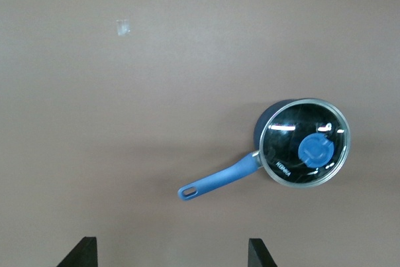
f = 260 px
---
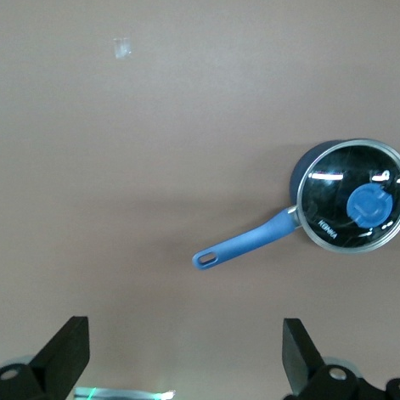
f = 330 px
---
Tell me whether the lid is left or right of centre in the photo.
right
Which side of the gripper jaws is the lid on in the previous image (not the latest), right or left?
right
